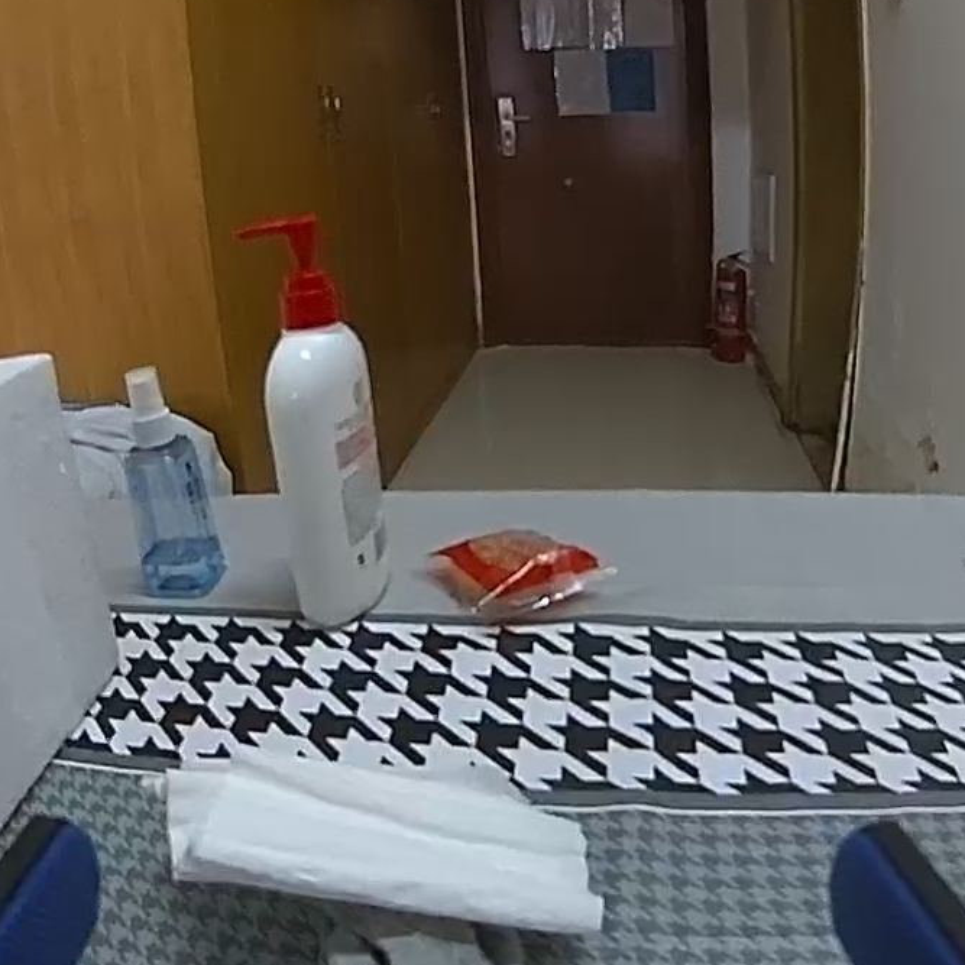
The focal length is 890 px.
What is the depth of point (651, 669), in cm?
39.3
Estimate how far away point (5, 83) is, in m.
1.286
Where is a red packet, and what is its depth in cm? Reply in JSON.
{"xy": [517, 567], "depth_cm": 43.5}
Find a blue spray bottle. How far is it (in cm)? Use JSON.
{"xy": [169, 514], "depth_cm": 47.1}
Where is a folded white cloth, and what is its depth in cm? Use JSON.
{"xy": [376, 839], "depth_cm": 24.4}
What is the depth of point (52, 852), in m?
0.096
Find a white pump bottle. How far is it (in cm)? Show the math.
Position in the image: (326, 470)
Edges: (295, 217), (346, 624)
Size in the image = √((346 - 295)² + (624 - 217)²) = 410 px
Actual size ≈ 20.0 cm
Depth = focal length · actual size / size in the image = 890 · 20.0 / 410 = 43.4 cm
